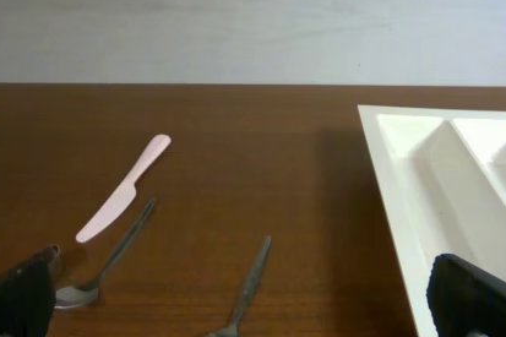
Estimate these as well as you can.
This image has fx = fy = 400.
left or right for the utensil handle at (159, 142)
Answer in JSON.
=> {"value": "left"}
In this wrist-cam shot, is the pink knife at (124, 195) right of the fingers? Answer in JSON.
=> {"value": false}
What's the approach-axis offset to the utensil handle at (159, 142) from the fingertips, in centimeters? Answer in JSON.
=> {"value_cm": 33.8}
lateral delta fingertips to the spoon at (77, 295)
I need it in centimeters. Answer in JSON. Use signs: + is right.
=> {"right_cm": -11.7}
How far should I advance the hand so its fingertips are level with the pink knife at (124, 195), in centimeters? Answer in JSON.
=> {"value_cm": 24.6}
